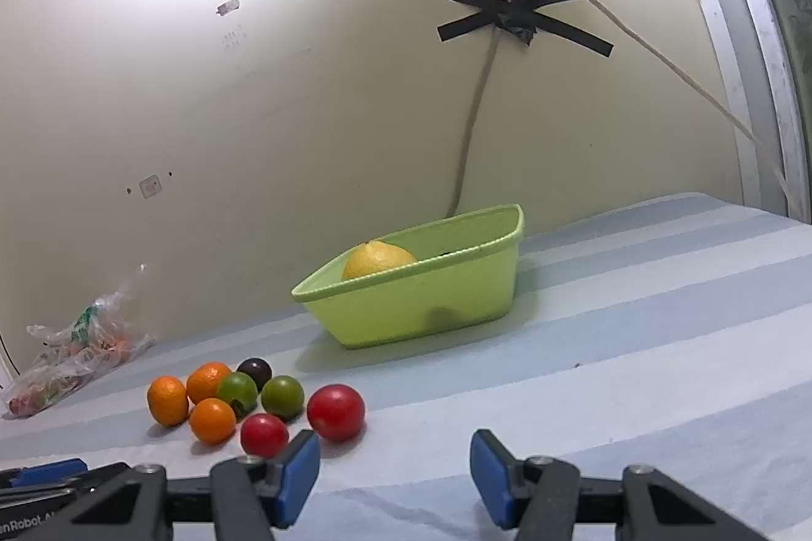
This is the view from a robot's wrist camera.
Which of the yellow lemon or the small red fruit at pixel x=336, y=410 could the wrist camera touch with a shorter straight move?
the small red fruit
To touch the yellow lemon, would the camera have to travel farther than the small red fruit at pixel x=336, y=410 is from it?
yes
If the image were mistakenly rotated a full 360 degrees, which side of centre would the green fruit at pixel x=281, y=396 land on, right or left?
left
